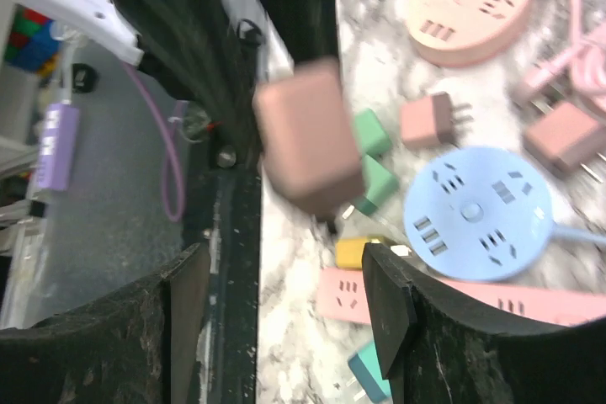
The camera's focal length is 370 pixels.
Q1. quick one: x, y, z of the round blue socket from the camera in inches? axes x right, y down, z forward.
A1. (5.3, 0.5, 11.0)

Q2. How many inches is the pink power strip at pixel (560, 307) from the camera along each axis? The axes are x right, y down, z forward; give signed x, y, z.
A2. (6.8, 2.7, 9.6)

